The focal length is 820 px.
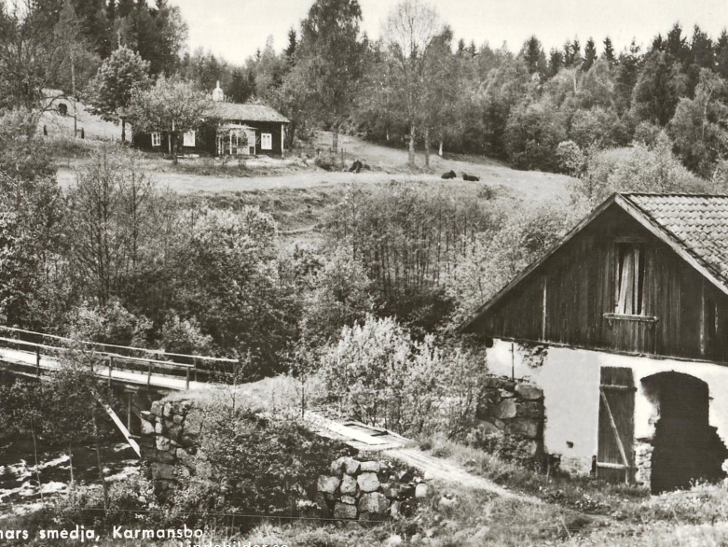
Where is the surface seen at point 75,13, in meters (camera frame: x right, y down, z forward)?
(-13.00, -11.68, 37.22)

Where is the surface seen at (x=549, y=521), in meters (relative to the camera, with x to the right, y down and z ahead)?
(2.60, 3.47, 11.36)

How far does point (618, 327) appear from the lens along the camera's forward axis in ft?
51.4

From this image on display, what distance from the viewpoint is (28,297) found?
28158 millimetres

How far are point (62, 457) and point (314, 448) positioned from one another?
12538mm

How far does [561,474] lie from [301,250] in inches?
857

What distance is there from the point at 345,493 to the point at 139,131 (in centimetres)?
3553

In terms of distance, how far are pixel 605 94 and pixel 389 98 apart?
24044 millimetres

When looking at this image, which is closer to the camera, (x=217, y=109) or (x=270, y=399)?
(x=270, y=399)

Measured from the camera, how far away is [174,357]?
2834 centimetres

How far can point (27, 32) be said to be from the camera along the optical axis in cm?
3300

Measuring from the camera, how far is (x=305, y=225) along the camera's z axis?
1632 inches

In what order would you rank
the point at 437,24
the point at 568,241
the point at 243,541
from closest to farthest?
the point at 243,541, the point at 568,241, the point at 437,24

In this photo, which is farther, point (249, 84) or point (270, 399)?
point (249, 84)

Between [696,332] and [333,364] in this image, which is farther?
[333,364]

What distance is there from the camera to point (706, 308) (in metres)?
14.2

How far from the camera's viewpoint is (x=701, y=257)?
14075 mm

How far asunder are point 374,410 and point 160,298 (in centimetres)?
1201

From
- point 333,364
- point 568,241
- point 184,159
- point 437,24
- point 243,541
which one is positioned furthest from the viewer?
point 184,159

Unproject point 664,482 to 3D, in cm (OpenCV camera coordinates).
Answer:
(570, 396, 1536)

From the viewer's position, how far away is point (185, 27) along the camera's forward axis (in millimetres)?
31985

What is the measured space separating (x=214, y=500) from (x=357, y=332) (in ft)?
31.5

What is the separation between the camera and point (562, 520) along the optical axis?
35.6ft
